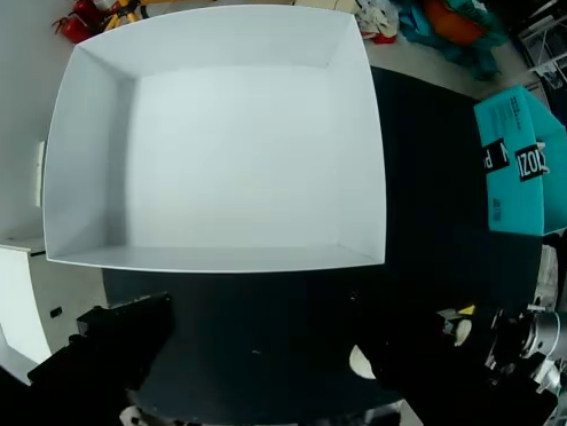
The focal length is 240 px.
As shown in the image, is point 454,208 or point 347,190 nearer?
point 347,190

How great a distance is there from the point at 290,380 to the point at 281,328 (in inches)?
4.57

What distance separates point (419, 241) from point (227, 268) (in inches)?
12.99

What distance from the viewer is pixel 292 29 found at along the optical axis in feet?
0.819

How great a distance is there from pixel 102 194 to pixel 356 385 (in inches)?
22.31

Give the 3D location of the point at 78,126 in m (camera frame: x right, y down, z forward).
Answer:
(-0.280, -0.123, 0.229)

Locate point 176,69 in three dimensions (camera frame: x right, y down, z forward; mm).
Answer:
(-169, -239, 320)

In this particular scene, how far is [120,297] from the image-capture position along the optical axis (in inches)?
12.52

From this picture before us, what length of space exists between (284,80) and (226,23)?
137mm

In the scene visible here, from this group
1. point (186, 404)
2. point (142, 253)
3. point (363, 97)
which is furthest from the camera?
point (186, 404)

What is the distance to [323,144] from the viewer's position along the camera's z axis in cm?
35.1

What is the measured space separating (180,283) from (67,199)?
0.683 feet

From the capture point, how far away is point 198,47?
0.274 metres

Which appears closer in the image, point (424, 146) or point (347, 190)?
point (347, 190)

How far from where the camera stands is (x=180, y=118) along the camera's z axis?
327mm

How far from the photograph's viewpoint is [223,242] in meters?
0.337

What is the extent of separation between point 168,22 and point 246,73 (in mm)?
156

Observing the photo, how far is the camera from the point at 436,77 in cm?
121.9

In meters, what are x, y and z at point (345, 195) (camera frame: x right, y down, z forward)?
(0.084, -0.024, 0.320)

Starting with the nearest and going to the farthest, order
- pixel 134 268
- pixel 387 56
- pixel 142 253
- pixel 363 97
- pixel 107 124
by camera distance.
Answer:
pixel 134 268, pixel 363 97, pixel 142 253, pixel 107 124, pixel 387 56

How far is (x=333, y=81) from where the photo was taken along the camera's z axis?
32.7 centimetres

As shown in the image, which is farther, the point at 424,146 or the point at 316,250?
the point at 424,146

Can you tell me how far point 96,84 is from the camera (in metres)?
0.250
